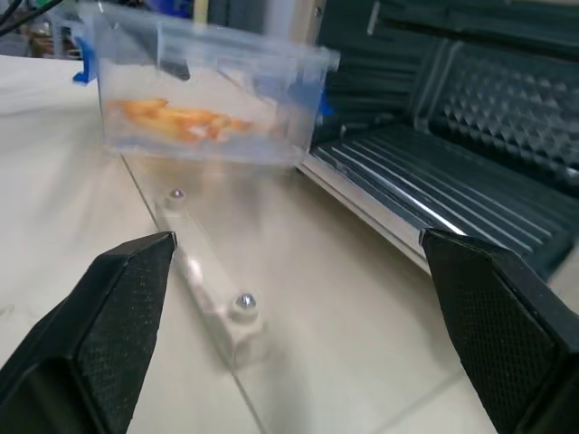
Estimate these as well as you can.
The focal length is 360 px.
The picture puts the spot at pixel (218, 299) at a depth of 202 mm.
The spot at pixel (526, 174) and the spot at pixel (255, 190) are 284 mm apart.
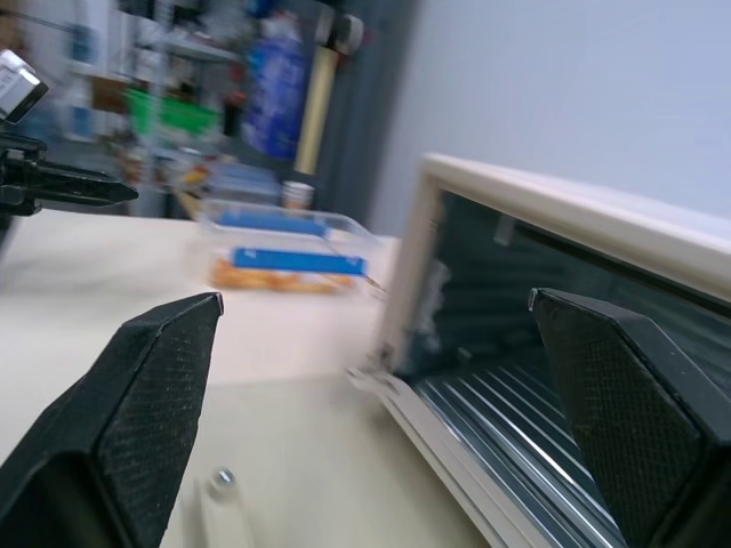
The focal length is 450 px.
The picture puts the spot at pixel (239, 263) at a depth of 464 mm.
The spot at pixel (607, 442) and the spot at pixel (460, 168) are 200 mm apart.
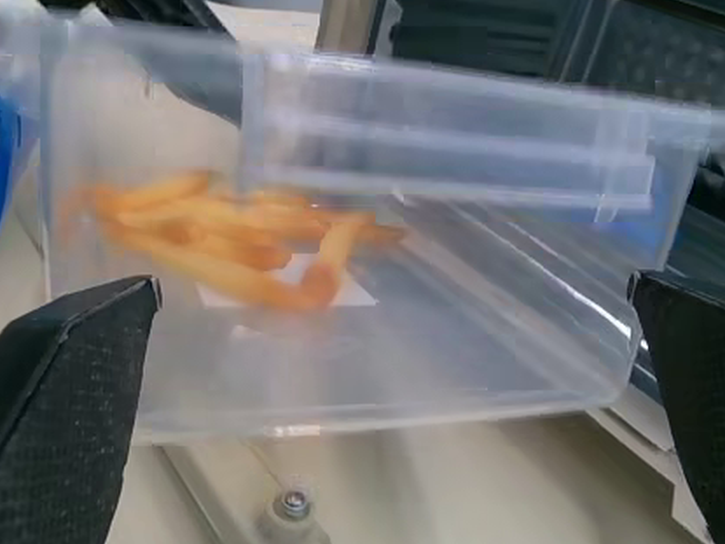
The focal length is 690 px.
The picture puts the spot at pixel (28, 385) at a depth of 65 mm.
The spot at pixel (635, 37) and the spot at pixel (208, 488) are 332 mm apart.
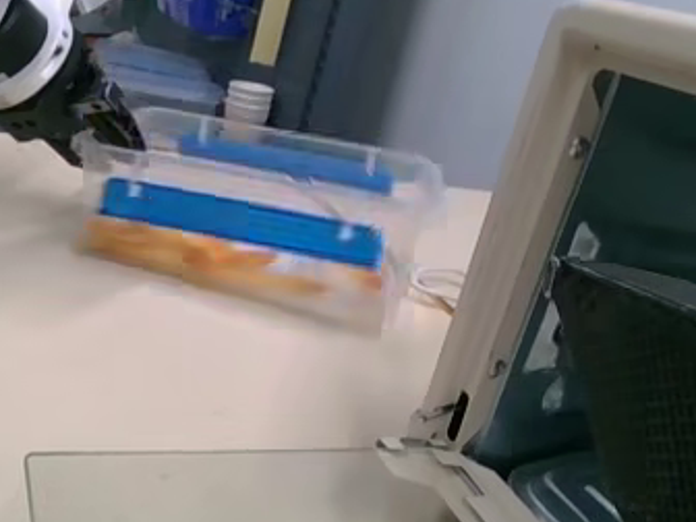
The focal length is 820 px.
The picture puts the spot at pixel (674, 40) at a depth of 220 mm.
The spot at pixel (572, 504) and the spot at pixel (589, 65) are 143 mm apart.
